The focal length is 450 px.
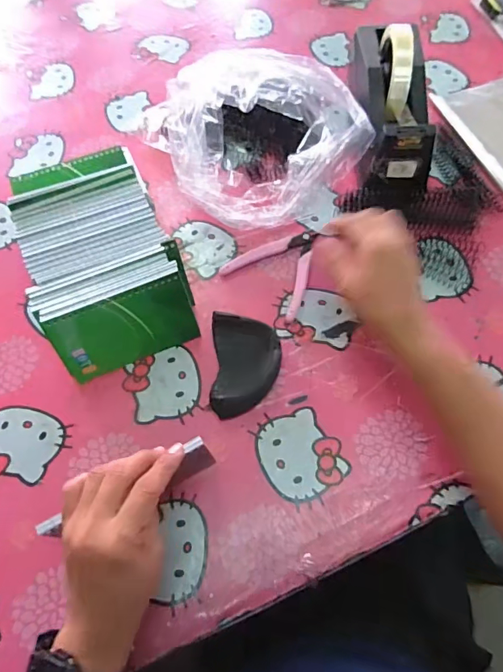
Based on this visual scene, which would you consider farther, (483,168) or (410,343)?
(483,168)

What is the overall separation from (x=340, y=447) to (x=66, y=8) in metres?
0.813

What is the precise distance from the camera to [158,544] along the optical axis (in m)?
0.316

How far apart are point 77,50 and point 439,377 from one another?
0.720 meters

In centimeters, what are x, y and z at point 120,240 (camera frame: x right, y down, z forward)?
(-13.0, -9.4, 44.7)

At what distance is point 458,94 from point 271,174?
11.84 inches

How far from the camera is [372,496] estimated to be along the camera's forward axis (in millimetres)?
405

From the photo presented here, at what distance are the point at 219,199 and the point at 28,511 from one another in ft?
1.219

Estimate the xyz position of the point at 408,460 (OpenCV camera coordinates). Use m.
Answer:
(0.144, 0.114, 0.416)

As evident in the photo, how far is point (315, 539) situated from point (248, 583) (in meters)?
0.067

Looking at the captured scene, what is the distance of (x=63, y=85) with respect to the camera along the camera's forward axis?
2.173 feet

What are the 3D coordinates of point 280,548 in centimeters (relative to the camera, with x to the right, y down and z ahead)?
(2.5, 18.2, 38.9)

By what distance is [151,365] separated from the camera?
1.522 feet

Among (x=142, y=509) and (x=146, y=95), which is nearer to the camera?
(x=142, y=509)

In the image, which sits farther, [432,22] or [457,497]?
[432,22]

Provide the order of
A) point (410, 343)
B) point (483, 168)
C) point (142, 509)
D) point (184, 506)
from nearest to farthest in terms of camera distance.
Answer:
1. point (142, 509)
2. point (410, 343)
3. point (184, 506)
4. point (483, 168)

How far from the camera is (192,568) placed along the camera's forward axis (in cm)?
38.3

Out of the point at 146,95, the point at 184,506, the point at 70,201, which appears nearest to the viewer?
the point at 184,506

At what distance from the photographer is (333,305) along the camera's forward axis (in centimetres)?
48.5

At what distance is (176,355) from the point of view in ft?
1.534

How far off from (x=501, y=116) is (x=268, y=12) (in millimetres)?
403

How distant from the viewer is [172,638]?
0.359 metres

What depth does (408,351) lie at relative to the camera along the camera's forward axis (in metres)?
0.367
